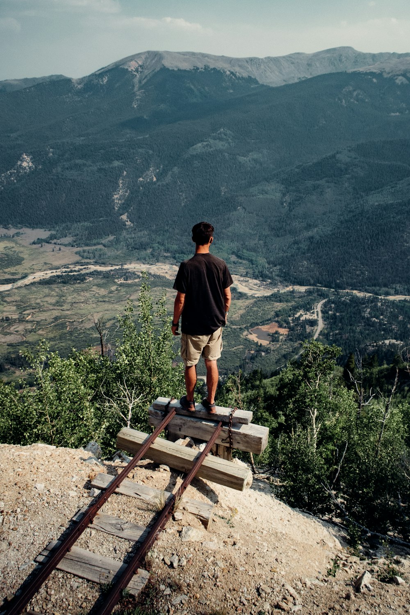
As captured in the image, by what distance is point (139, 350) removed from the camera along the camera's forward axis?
2097 centimetres

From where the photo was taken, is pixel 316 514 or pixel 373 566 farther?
pixel 316 514

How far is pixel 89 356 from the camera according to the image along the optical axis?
2395 centimetres

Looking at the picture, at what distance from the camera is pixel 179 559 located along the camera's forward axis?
18.7 feet

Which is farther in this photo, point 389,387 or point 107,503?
point 389,387

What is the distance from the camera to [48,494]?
692 centimetres

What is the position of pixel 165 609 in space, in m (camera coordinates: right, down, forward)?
(-0.49, 3.74, 4.86)

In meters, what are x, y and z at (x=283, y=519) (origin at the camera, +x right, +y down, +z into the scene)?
(1.73, 4.70, 8.73)

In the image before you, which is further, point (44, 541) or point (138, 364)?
point (138, 364)

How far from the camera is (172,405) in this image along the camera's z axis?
8992 mm

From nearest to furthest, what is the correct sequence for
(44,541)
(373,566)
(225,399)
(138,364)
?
1. (44,541)
2. (373,566)
3. (138,364)
4. (225,399)

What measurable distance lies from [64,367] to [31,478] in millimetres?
11723

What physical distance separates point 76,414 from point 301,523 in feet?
39.8

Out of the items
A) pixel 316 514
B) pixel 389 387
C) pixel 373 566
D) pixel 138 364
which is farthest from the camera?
pixel 389 387

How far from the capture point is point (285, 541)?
24.3 ft

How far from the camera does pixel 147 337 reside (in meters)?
21.2

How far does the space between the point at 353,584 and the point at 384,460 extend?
1126cm

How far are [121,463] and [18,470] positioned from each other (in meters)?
2.04

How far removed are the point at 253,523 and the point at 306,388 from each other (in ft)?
61.8

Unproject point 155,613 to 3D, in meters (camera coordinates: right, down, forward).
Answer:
(-0.60, 3.67, 4.72)

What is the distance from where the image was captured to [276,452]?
945 inches

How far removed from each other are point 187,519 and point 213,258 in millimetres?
4615

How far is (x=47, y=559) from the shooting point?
5.35m
